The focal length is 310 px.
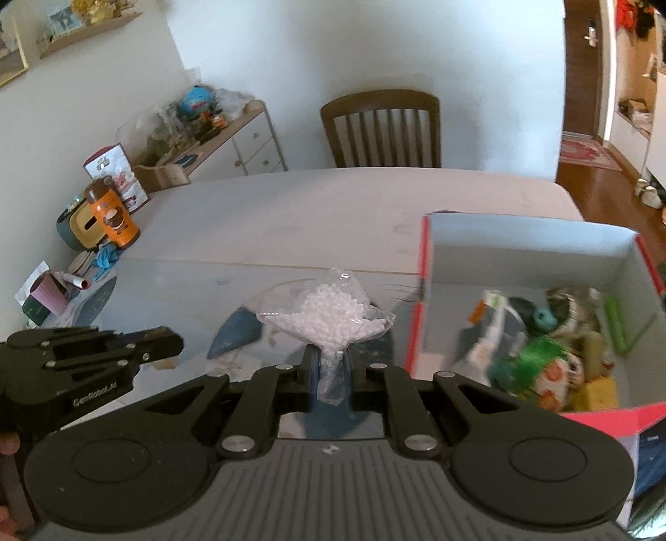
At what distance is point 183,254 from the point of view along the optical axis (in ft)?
1.915

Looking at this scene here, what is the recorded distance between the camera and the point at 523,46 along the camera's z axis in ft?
2.406

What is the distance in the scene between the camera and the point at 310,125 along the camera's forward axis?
4.128ft

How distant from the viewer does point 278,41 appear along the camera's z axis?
98.5cm

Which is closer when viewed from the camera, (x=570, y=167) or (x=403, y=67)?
(x=403, y=67)

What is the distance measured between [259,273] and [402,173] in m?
0.345

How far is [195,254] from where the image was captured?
572 mm

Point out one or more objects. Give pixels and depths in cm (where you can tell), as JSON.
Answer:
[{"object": "orange bottle", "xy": [113, 217], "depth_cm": 62.0}, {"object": "wooden chair", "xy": [383, 129], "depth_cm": 111.1}, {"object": "open red box", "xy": [537, 250], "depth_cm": 30.4}, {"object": "worktop", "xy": [291, 217], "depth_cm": 57.1}, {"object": "pink cup", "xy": [52, 291]}]

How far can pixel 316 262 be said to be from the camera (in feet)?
1.544

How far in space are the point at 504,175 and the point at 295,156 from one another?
1.082m

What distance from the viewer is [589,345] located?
23.9 centimetres

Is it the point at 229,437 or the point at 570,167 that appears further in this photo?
the point at 570,167

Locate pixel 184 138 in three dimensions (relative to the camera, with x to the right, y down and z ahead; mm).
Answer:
(-597, -570, 1079)

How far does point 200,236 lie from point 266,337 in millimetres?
331

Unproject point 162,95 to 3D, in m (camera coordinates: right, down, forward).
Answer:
(-0.729, -0.793, 1.041)

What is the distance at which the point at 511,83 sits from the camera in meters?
0.865

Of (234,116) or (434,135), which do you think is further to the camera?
(234,116)

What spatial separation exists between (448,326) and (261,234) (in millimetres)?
366
